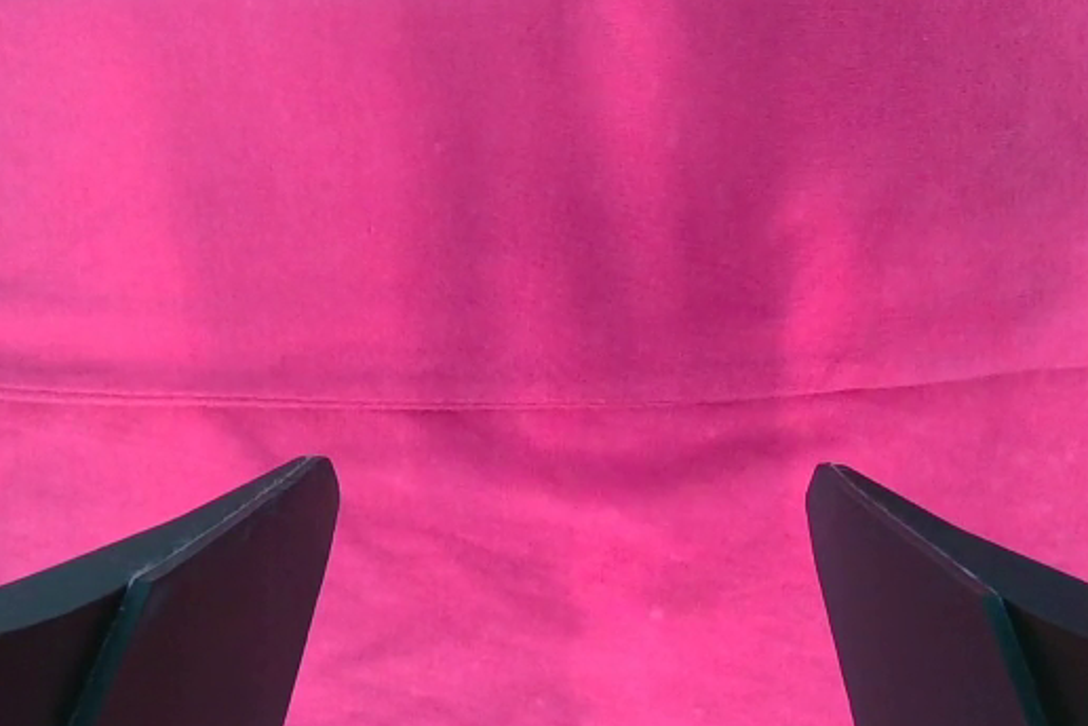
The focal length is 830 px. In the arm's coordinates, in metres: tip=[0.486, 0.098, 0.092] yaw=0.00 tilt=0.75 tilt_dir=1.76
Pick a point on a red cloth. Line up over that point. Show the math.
Red cloth: pixel (585, 254)
Spot straight below the gripper: (615, 412)
Gap right in the image: about -0.008 m
Gap up in the image: about 0.041 m
Image right, in the arm's axes = (cos(yaw), sin(yaw)) = (cos(0.00), sin(0.00)) = (1.000, 0.000)
Image up, in the arm's axes = (-sin(yaw), cos(yaw)) = (0.000, 1.000)
Move = gap right * image right + gap up * image up = -0.008 * (1.000, 0.000) + 0.041 * (0.000, 1.000) = (-0.008, 0.041) m
New position = tip + move = (0.486, 0.098) + (-0.008, 0.041) = (0.478, 0.139) m
Distance to move = sqrt((-0.008)^2 + 0.041^2) = 0.042 m
Lined up before moving (within 0.02 m)? 0.042 >= 0.02, so no
